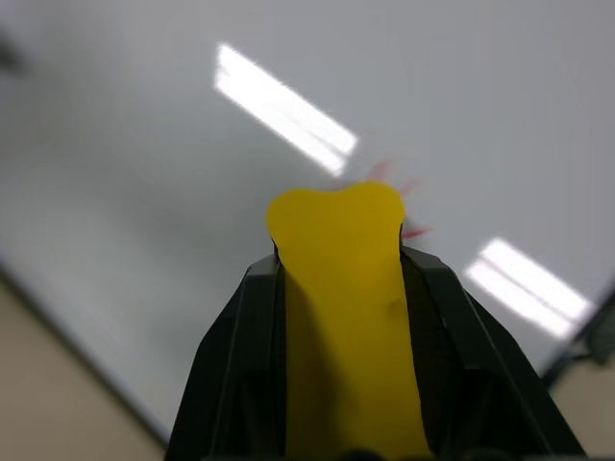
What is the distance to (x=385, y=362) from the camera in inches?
3.24

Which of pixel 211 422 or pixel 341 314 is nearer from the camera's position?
pixel 211 422

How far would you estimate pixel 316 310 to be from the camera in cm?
8.7

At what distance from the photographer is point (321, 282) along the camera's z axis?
0.089 m

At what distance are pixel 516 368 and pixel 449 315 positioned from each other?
1.3 centimetres

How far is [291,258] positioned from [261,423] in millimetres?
38

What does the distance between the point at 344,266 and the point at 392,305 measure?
1.4cm

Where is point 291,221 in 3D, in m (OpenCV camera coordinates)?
(-0.003, -0.002, 0.096)

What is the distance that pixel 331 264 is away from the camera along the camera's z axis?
9.1 centimetres

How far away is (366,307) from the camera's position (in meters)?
0.087

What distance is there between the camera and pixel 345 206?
0.316 ft

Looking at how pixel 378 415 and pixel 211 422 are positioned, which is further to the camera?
pixel 378 415

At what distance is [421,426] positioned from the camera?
0.078 meters

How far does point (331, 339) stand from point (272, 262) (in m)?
0.023

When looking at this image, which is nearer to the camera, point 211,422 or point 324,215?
point 211,422

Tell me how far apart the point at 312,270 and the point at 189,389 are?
0.130ft

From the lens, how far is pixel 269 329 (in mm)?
66

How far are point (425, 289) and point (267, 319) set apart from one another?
0.032 meters

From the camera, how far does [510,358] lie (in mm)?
63

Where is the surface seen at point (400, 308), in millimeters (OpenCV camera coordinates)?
(22, 18, 87)

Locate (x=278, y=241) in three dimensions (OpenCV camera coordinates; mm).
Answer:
(-6, 3, 94)
